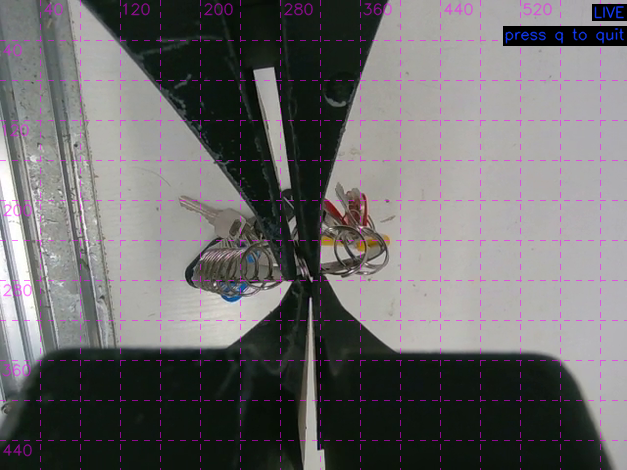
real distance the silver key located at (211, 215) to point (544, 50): 0.350 metres
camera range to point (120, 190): 0.279 metres
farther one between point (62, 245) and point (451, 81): point (451, 81)
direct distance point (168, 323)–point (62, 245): 0.096 metres
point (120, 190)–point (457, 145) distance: 0.289 metres
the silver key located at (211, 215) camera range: 0.298 metres
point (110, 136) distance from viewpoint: 0.272 metres
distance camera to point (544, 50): 0.363 metres
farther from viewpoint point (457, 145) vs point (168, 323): point (457, 145)
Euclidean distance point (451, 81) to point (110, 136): 0.286 metres
